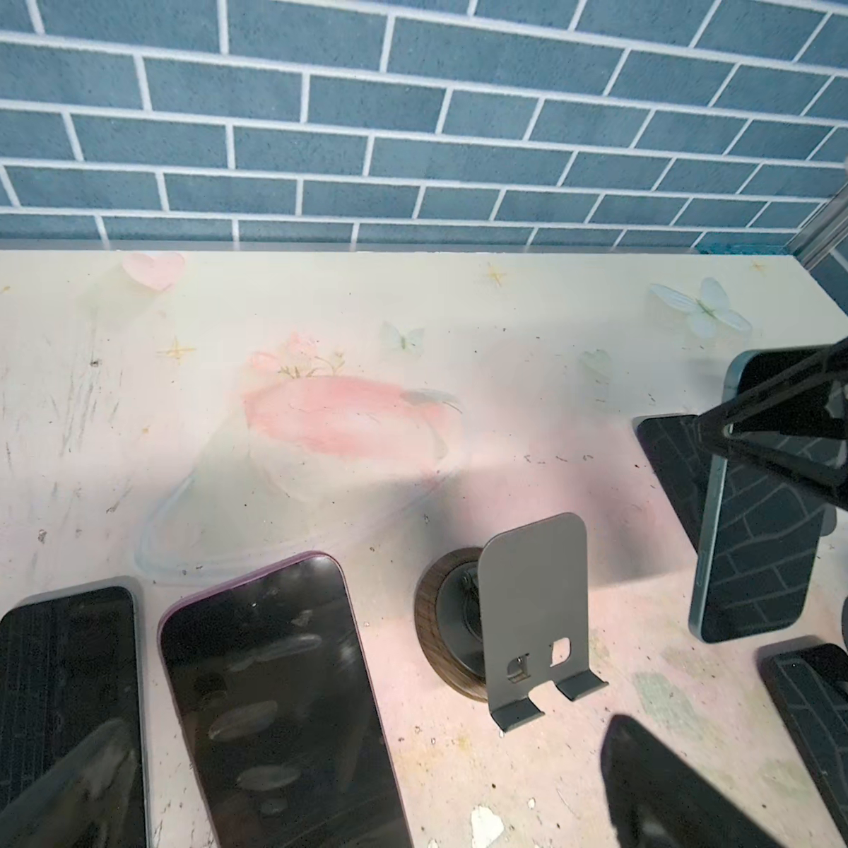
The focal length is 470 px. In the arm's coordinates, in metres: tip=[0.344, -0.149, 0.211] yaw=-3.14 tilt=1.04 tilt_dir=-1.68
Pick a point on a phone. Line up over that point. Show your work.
Phone: pixel (261, 651)
Spot straight below the gripper: (307, 764)
Offset right in the image ≈ -0.021 m
Offset up in the image ≈ 0.033 m
Image right, in the arm's axes = (cos(yaw), sin(yaw)) = (cos(-3.14), sin(-3.14)) = (-1.000, -0.002)
Image up, in the arm's axes = (-sin(yaw), cos(yaw)) = (0.002, -1.000)
Move = offset right × image right + offset up × image up = -0.021 × (-1.000, -0.002) + 0.033 × (0.002, -1.000) = (0.021, -0.033) m
New position = tip + move = (0.344, -0.149) + (0.021, -0.033) = (0.365, -0.182) m
Length of the move = √(0.021² + (-0.033)²) = 0.039 m
Already lined up (within 0.02 m)? 0.039 ≥ 0.02, so no
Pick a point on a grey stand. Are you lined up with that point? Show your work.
Grey stand: pixel (534, 560)
Spot straight below the gripper: (307, 764)
Offset right in the image ≈ 0.113 m
Offset up in the image ≈ 0.085 m
Image right, in the arm's axes = (cos(yaw), sin(yaw)) = (cos(-3.14), sin(-3.14)) = (-1.000, -0.002)
Image up, in the arm's axes = (-sin(yaw), cos(yaw)) = (0.002, -1.000)
Move = offset right × image right + offset up × image up = 0.113 × (-1.000, -0.002) + 0.085 × (0.002, -1.000) = (-0.113, -0.085) m
New position = tip + move = (0.344, -0.149) + (-0.113, -0.085) = (0.231, -0.234) m
Length of the move = √((-0.113)² + (-0.085)²) = 0.141 m
Lined up (within 0.02 m)? 0.141 ≥ 0.02, so no
